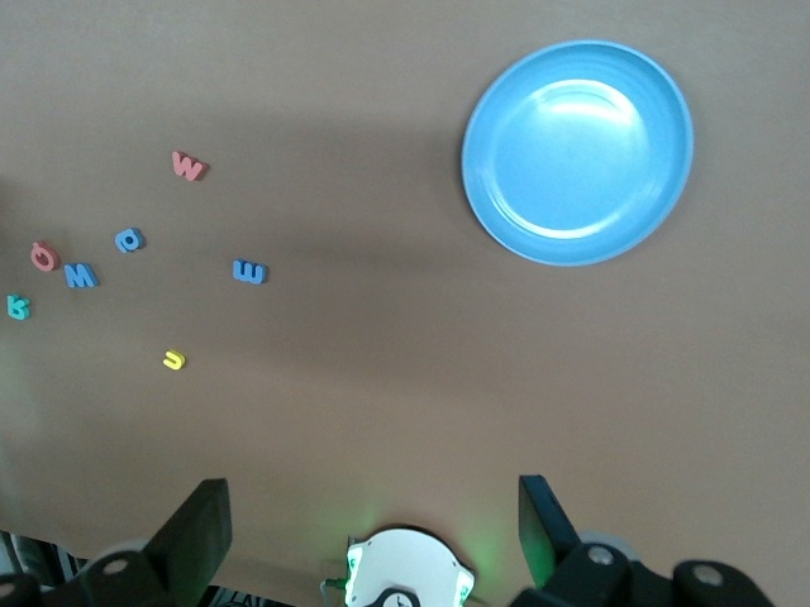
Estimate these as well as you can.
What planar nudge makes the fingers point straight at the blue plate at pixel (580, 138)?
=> Move the gripper 0.171 m to the right and 0.179 m up.
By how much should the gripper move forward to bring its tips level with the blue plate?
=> About 0.303 m, forward only.
